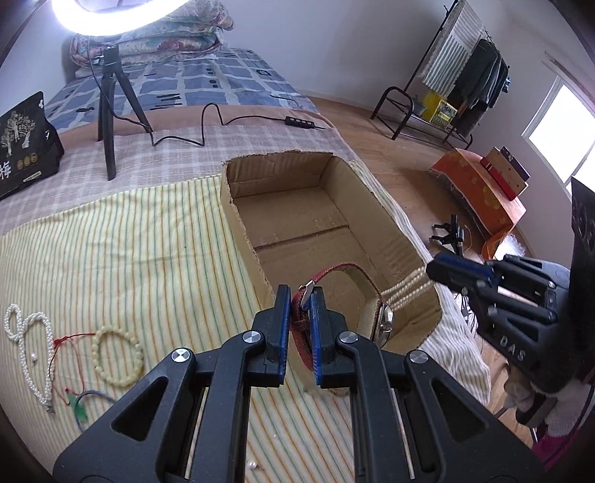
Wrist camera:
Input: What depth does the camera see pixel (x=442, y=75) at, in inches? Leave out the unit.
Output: 48.9
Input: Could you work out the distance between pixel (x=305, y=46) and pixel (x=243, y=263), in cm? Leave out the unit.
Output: 168.1
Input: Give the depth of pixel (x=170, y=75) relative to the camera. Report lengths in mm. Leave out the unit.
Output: 557
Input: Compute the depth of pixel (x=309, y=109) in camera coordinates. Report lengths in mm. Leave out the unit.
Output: 607
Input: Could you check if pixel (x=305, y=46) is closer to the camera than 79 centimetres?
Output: No
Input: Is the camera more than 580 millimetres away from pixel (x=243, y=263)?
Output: No
